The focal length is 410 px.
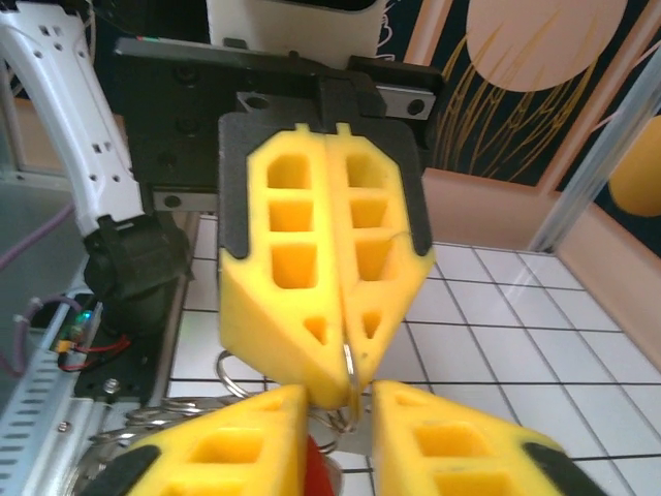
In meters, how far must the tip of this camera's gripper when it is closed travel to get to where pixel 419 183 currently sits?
0.06

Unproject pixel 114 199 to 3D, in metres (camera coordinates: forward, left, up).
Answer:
(0.368, 0.196, 0.048)

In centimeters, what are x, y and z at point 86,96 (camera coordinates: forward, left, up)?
(36.6, 22.1, 14.1)

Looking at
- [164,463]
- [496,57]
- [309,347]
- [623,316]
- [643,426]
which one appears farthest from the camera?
[623,316]

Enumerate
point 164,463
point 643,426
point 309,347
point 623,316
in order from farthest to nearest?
point 623,316 > point 643,426 > point 309,347 > point 164,463

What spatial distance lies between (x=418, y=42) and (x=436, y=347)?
1.486 feet

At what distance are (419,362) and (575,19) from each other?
578 mm

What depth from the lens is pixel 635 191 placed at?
0.72 metres

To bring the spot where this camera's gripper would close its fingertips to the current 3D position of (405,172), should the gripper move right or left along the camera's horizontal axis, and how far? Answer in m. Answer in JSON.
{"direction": "right", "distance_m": 0.017}

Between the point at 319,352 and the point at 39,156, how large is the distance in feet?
2.43

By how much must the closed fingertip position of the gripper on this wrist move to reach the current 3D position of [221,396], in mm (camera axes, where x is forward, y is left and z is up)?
(297, 106, -104)

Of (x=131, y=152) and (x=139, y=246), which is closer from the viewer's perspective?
(x=131, y=152)

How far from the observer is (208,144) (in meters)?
0.12

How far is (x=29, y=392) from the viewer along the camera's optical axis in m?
0.38

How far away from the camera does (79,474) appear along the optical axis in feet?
1.10

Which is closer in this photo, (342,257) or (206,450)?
(206,450)

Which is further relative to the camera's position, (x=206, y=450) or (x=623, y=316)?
(x=623, y=316)

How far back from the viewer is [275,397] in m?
0.08

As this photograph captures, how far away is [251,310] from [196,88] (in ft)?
0.21

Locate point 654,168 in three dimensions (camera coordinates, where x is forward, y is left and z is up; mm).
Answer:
(696, -559, 144)

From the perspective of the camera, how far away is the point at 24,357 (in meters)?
0.41

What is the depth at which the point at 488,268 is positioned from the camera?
2.420ft

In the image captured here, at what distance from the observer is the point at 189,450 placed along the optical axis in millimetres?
63

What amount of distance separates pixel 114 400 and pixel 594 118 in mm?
861

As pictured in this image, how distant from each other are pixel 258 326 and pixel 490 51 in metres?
0.70

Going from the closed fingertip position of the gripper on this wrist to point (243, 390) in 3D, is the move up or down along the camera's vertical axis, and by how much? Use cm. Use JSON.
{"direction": "down", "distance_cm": 10.8}

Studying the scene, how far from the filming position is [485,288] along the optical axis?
0.69m
